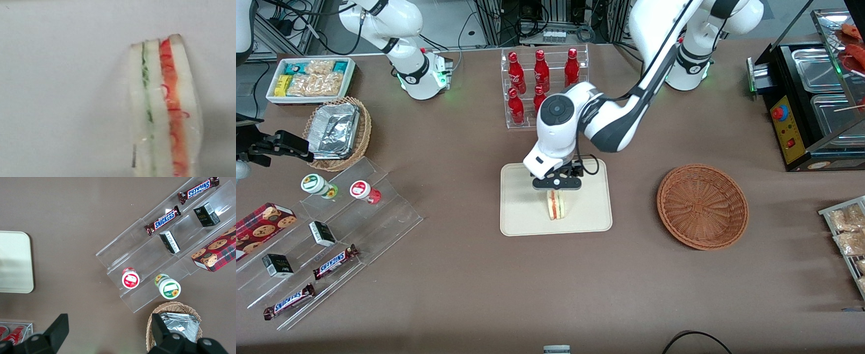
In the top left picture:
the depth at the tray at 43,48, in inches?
Around 12.9 in.
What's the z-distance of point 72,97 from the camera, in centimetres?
Around 33.0 cm.
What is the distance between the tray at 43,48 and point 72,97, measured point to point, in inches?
Around 2.0 in.
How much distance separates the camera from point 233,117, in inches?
Around 12.3 in.
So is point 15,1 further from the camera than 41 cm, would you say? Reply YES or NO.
NO.
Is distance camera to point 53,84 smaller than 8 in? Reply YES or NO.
NO.
